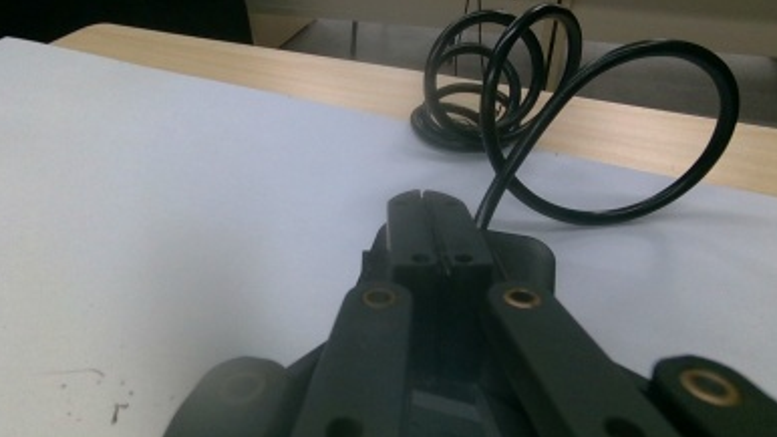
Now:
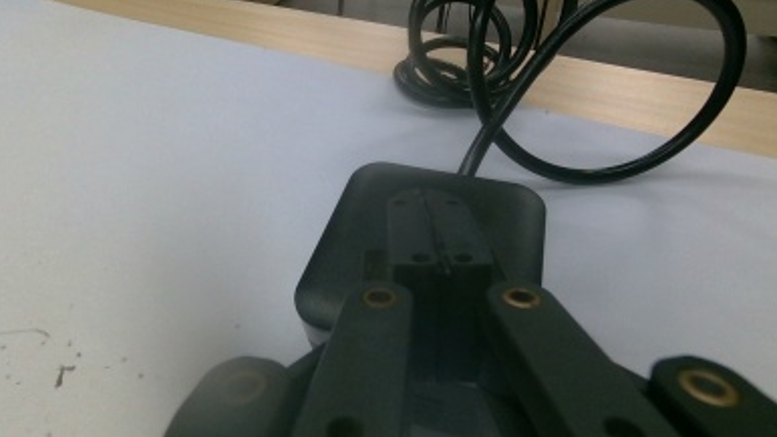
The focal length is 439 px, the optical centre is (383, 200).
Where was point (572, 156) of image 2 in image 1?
[582, 197]
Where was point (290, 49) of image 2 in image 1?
[312, 94]
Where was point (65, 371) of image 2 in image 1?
[119, 408]
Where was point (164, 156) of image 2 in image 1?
[200, 202]
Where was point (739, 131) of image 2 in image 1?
[744, 168]
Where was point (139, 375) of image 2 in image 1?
hidden
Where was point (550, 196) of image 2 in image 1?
[560, 238]
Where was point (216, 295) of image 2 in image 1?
[253, 336]
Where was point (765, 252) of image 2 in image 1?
[771, 291]
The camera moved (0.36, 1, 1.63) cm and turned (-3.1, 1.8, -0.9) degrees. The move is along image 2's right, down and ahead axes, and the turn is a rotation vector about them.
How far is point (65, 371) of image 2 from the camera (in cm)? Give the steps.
Match in image 1: (119, 408)
Lens distortion: small
Corrected for the turn = (119, 408) rotated by (3.1, -1.8, 0.9) degrees = (103, 379)
Shift in x = 103 - 65 = 38 px
Pixels from centre = 103 - 383 = -280 px
Depth = (focal length * move right - pixels from centre * move ahead) / shift = (439 * 0.36 - (-280) * 1.63) / 38 = (158.04 - (-456.4)) / 38 = 614.44 / 38 = 16.2 cm
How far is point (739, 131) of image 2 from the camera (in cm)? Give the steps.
Match in image 1: (744, 168)
Lens distortion: small
Corrected for the turn = (744, 168) rotated by (3.1, -1.8, 0.9) degrees = (724, 151)
Shift in y = 151 - 131 = 20 px
Pixels from centre = 151 - 200 = -49 px
Depth = (focal length * move down - pixels from centre * move ahead) / shift = (439 * 1 - (-49) * 1.63) / 20 = (439 - (-79.87)) / 20 = 518.87 / 20 = 25.9 cm
